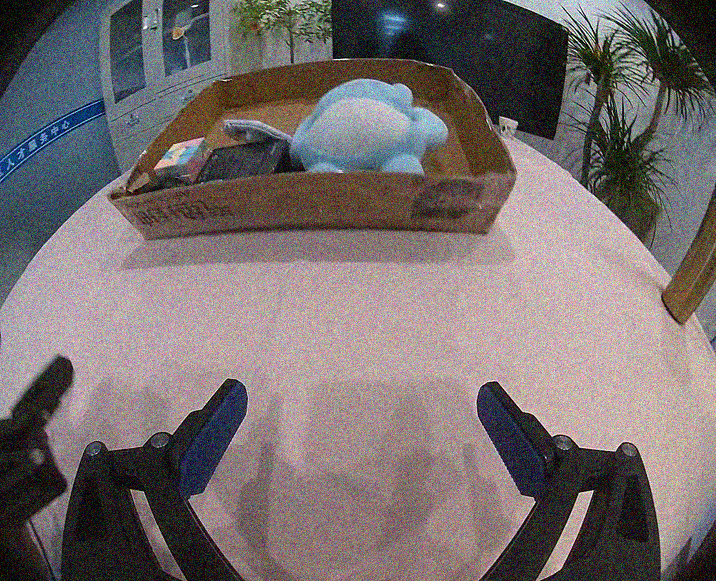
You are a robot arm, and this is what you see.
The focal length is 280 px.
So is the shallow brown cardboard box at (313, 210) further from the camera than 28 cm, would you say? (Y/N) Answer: N
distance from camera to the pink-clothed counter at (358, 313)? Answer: 18.2 cm
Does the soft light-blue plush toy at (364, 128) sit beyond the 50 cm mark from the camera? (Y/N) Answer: N
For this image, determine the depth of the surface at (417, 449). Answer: 12.1 cm
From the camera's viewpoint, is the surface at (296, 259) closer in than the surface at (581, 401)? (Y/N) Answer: N
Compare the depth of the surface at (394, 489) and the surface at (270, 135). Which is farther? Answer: The surface at (270, 135)
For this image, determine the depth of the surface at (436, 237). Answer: 24.3 cm
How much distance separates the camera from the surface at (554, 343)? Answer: 16.2 cm
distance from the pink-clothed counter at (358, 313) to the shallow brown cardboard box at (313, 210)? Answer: 10.2 cm
